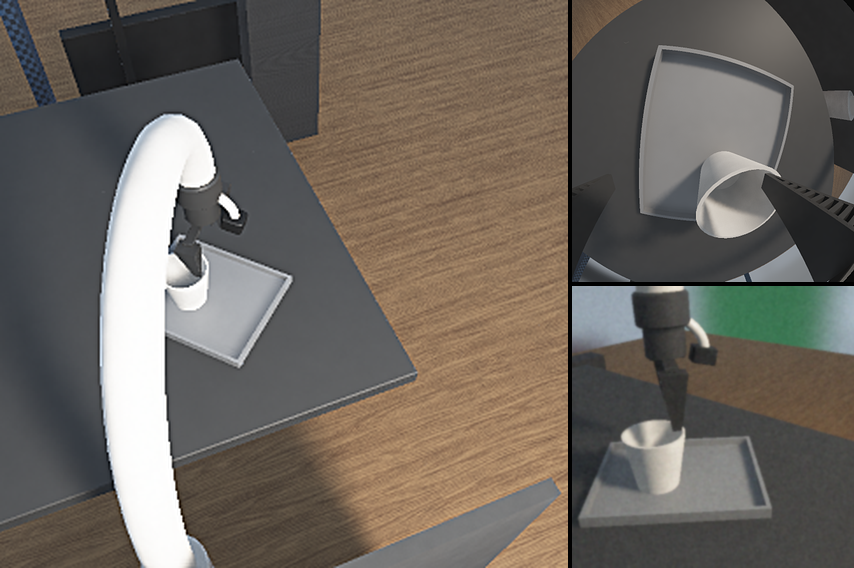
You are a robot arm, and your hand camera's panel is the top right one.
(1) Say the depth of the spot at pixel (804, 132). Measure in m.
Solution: 0.197m.
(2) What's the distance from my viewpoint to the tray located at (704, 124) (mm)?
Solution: 153mm.
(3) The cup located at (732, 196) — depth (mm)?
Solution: 158mm.
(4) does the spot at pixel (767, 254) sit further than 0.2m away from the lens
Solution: Yep.
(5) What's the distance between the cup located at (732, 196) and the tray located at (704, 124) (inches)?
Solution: 4.0in.
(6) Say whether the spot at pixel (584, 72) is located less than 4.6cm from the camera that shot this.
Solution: Nope.
